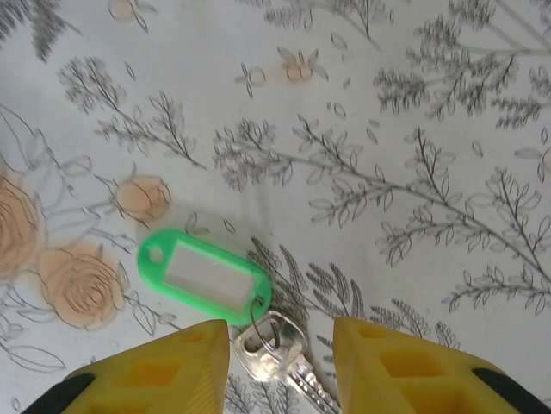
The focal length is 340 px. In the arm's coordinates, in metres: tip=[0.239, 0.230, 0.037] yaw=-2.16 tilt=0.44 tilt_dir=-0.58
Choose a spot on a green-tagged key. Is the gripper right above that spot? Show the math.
Green-tagged key: pixel (207, 276)
Spot straight below the gripper: (281, 307)
Error right in the image ~ -0.026 m
Error up in the image ~ 0.012 m
Image right, in the arm's axes = (cos(yaw), sin(yaw)) = (cos(-2.16), sin(-2.16)) = (-0.556, -0.831)
Image up, in the arm's axes = (-sin(yaw), cos(yaw)) = (0.831, -0.556)
Move = error right * image right + error up * image up = -0.026 * (-0.556, -0.831) + 0.012 * (0.831, -0.556) = (0.024, 0.015) m
New position = tip + move = (0.239, 0.230) + (0.024, 0.015) = (0.263, 0.245) m
Distance to move = sqrt(0.024**2 + 0.015**2) = 0.028 m
Lined up (within 0.02 m)? 0.028 >= 0.02, so no
